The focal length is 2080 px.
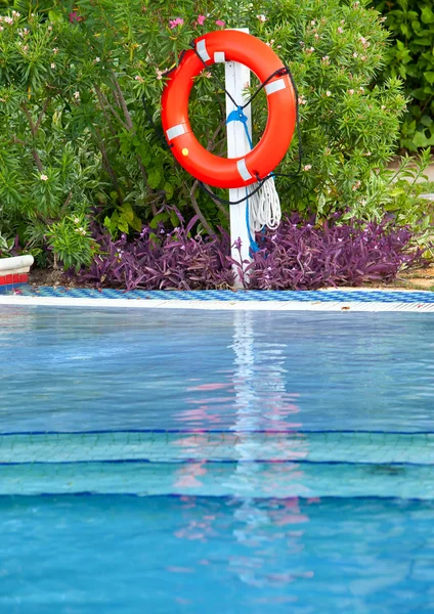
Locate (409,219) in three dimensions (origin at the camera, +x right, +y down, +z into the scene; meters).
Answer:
(1.55, -0.70, 16.66)

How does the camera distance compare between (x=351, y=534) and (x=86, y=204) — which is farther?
(x=86, y=204)

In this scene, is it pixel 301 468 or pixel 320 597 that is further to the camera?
pixel 301 468

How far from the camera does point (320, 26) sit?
14.4 metres

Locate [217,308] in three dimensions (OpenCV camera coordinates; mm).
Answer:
(3, 9, 12297)

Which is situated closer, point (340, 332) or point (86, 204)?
point (340, 332)

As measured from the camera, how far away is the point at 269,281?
1371 centimetres

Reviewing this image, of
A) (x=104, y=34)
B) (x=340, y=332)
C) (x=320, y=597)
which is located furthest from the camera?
(x=104, y=34)

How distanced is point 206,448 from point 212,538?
1.16 m

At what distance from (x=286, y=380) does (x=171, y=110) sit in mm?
5474

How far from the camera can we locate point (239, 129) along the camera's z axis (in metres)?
13.8

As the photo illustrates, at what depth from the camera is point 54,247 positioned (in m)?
13.9

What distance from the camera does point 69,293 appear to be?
13878mm

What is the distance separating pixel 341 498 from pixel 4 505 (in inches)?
40.0

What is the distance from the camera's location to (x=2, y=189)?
537 inches

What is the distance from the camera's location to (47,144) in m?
14.5

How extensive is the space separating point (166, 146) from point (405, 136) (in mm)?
9772

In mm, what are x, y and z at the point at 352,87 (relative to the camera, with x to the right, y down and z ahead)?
(953, -1543, 14592)

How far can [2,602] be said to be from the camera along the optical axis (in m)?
4.95

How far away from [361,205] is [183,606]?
35.9 feet

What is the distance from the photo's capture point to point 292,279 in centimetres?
1375

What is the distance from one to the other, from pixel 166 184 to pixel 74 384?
630 centimetres

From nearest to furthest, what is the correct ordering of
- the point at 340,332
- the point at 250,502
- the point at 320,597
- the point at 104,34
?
the point at 320,597, the point at 250,502, the point at 340,332, the point at 104,34
